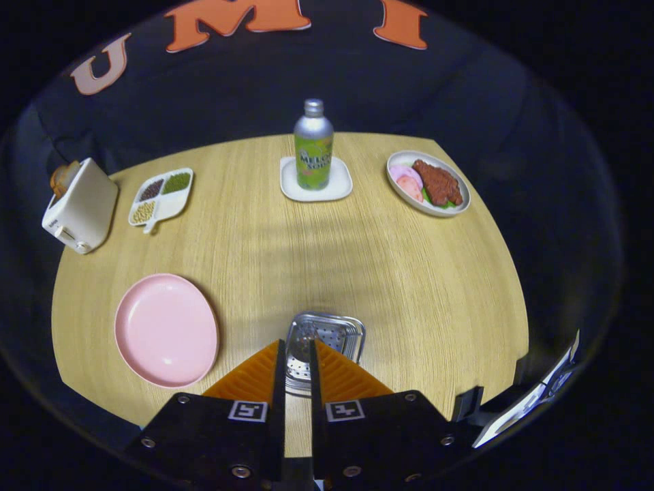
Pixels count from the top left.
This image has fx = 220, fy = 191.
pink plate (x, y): (166, 330)
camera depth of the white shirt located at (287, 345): can't see any white shirt
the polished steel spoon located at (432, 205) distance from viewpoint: not in frame
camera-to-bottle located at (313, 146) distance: 11.9 inches
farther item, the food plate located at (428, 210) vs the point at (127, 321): the food plate located at (428, 210)
